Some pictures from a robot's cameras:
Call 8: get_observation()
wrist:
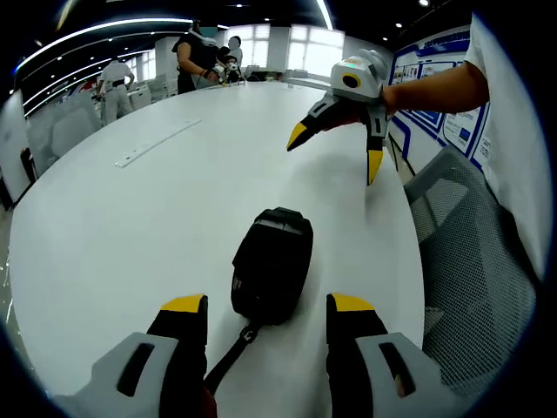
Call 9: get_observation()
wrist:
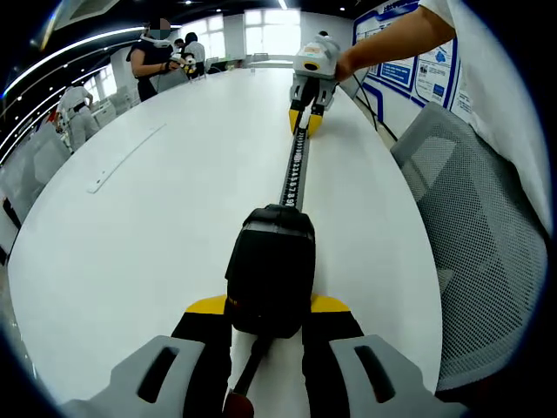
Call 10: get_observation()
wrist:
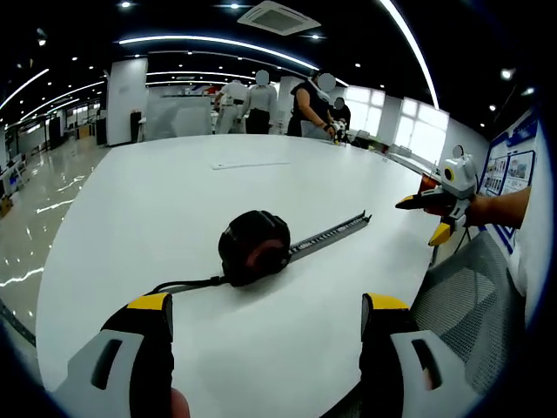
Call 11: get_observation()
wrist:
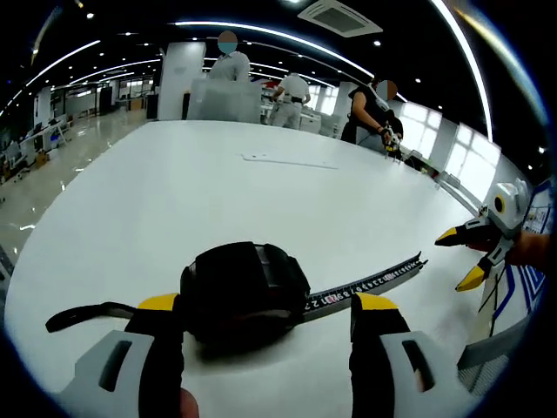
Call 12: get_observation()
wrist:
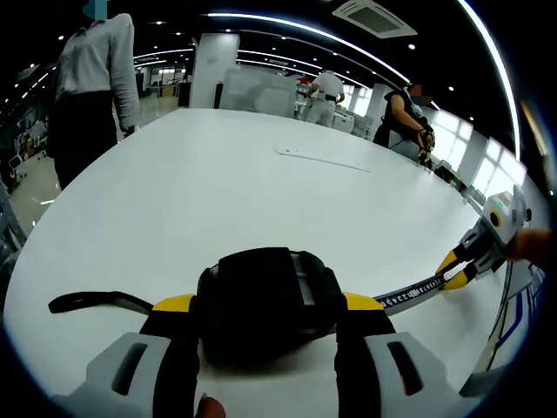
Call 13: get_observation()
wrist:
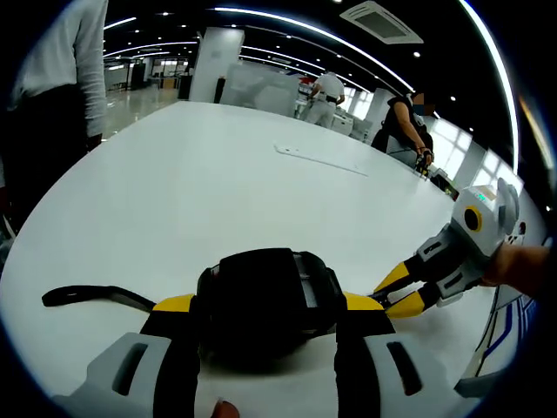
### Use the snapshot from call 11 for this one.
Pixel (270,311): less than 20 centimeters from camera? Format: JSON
{"estimate": true}

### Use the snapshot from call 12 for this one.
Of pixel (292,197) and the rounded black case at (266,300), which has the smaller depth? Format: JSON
{"estimate": "rounded black case at (266,300)"}

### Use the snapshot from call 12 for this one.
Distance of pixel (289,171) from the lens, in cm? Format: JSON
{"estimate_cm": 37.1}

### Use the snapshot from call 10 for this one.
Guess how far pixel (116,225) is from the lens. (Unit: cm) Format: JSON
{"estimate_cm": 24.9}

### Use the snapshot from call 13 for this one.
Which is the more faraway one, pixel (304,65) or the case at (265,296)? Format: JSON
{"estimate": "pixel (304,65)"}

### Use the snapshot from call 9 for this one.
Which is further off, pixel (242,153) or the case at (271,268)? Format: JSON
{"estimate": "pixel (242,153)"}

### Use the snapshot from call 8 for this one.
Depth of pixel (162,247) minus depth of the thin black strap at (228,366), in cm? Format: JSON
{"estimate_cm": 7.5}

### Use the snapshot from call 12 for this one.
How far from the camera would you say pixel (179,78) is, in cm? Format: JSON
{"estimate_cm": 374.6}

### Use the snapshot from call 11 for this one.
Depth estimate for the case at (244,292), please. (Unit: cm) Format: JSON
{"estimate_cm": 8.5}

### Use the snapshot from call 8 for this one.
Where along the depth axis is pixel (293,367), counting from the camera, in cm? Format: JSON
{"estimate_cm": 11.6}

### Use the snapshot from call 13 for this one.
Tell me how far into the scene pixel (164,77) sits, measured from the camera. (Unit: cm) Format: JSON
{"estimate_cm": 354.5}

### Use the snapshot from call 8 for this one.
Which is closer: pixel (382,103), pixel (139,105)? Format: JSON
{"estimate": "pixel (382,103)"}

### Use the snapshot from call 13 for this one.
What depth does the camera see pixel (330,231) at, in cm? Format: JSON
{"estimate_cm": 25.4}

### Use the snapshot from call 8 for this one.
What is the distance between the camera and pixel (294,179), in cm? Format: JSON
{"estimate_cm": 30.3}

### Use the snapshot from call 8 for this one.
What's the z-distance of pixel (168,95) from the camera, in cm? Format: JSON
{"estimate_cm": 288.8}

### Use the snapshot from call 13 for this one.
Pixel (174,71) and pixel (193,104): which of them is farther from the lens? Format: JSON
{"estimate": "pixel (174,71)"}

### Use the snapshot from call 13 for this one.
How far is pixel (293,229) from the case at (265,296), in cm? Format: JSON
{"estimate_cm": 16.5}

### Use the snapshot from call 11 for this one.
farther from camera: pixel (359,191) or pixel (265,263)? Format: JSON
{"estimate": "pixel (359,191)"}

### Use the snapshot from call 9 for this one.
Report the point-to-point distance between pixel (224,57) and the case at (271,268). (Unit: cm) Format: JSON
{"estimate_cm": 583.3}

